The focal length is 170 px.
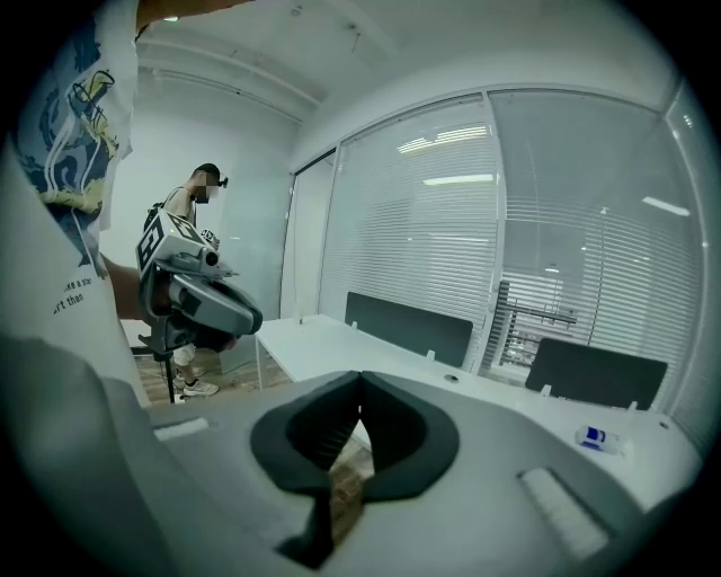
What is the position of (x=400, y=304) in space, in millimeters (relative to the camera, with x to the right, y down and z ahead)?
(211, 100, 905)

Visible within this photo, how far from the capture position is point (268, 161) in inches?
71.03

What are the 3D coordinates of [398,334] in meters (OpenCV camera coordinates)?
(0.202, 0.264, 0.907)

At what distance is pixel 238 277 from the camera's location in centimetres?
167.0

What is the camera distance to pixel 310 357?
70.5 centimetres

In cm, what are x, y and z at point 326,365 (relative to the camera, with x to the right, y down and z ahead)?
(-14.9, 33.1, 66.2)

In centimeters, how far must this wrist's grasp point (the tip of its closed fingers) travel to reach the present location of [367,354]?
74.7

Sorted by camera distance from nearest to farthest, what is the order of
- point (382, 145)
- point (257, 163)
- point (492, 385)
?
point (492, 385), point (382, 145), point (257, 163)

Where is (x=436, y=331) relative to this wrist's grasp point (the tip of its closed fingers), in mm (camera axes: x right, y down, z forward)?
(370, 168, 663)

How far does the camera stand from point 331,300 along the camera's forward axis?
1326 millimetres

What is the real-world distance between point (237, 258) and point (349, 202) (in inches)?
56.06

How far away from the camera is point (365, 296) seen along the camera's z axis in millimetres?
1065

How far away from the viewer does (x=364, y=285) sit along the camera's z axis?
1.112 metres

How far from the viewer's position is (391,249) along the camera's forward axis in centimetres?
98.4

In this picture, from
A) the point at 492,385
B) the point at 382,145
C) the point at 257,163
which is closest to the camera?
the point at 492,385

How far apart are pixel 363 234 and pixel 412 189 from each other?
429 millimetres

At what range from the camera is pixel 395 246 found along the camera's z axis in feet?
3.171

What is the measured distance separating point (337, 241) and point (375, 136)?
35.44 inches

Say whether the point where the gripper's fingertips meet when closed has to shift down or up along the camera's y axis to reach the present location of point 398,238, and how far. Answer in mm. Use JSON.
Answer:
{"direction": "up", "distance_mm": 334}

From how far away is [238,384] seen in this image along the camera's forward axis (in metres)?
1.223

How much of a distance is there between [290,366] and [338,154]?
1666mm

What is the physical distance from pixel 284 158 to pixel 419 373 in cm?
286.9

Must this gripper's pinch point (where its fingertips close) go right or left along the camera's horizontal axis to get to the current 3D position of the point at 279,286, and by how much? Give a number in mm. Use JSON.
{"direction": "left", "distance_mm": 1033}

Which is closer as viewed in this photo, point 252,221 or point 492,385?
point 492,385

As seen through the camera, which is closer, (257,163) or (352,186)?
(352,186)

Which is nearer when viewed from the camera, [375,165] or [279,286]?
[375,165]

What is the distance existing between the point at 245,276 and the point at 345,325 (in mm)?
1399
